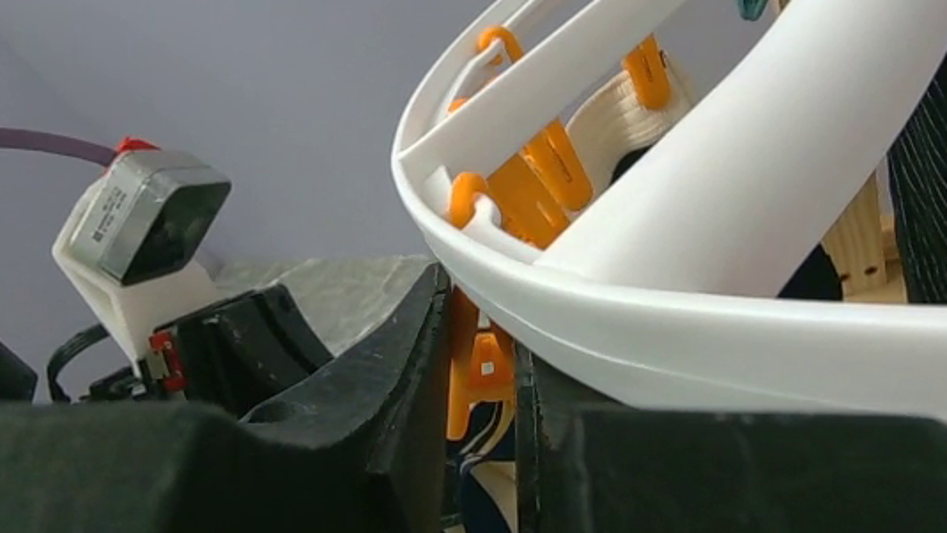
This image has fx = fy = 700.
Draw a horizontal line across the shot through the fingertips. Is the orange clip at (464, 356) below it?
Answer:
Yes.
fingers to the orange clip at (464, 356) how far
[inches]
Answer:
About 0.7 inches.
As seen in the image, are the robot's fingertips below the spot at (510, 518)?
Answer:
No.
